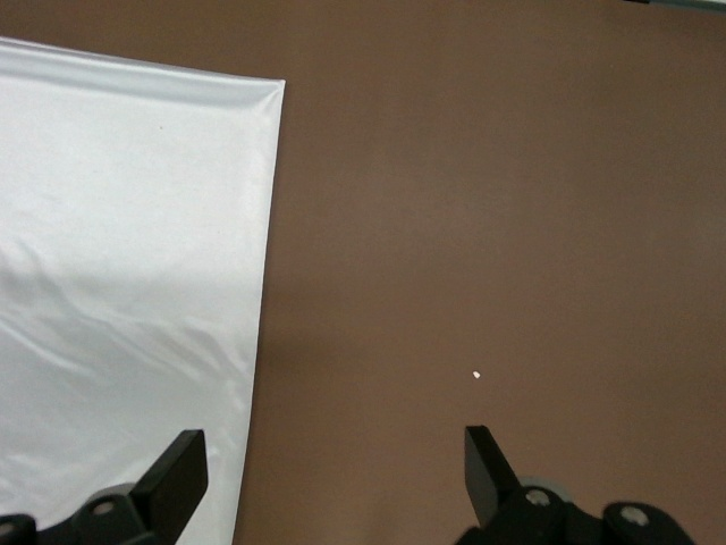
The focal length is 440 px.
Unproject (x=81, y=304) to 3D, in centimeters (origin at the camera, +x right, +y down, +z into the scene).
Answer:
(-37.0, 4.0, 56.5)

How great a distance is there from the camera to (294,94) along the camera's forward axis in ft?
1.849

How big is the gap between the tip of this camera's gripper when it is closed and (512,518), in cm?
7.9

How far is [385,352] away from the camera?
1.954 ft

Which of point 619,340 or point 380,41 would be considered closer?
point 380,41

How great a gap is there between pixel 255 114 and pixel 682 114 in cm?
57.5

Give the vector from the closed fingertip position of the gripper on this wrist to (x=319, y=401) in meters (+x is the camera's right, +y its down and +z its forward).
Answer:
(-0.052, 0.113, 0.431)

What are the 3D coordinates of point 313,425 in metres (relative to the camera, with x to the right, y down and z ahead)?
(-0.071, 0.206, 0.597)

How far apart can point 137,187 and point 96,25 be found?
20.5 centimetres

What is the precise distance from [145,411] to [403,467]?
14.05 inches

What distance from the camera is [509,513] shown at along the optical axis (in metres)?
0.100

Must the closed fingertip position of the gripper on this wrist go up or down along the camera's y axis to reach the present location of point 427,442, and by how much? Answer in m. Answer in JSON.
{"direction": "down", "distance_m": 0.174}

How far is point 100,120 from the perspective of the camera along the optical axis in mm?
549

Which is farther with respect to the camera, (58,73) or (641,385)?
(641,385)

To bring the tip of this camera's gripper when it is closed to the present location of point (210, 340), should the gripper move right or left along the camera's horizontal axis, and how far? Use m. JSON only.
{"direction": "left", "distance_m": 0.194}

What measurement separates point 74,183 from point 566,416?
73.1 centimetres

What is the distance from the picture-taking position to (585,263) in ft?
1.978

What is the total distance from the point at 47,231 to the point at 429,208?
494 mm

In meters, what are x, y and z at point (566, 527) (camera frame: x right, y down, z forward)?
(0.045, 0.057, 0.098)

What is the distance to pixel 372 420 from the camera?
602mm

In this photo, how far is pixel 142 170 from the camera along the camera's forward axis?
0.558 m

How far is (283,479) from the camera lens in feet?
1.971

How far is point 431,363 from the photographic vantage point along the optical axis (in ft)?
1.970

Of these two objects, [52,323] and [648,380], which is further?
[648,380]

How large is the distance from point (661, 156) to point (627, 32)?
172mm
